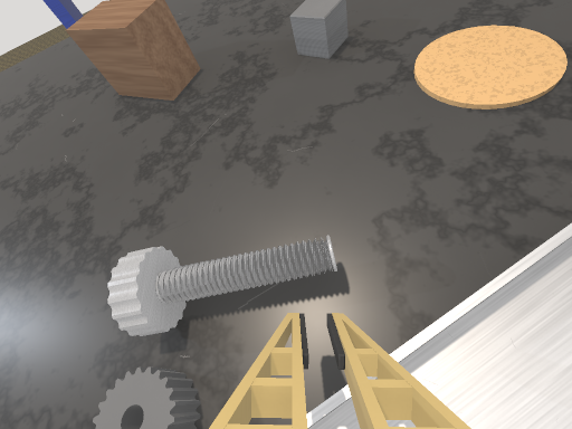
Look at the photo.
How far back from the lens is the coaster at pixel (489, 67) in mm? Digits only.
219
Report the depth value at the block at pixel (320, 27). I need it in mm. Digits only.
261
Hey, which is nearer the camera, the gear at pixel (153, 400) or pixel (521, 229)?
gear at pixel (153, 400)
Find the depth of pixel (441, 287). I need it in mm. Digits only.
150
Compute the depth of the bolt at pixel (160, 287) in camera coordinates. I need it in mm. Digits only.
155
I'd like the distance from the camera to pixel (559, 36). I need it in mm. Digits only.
224
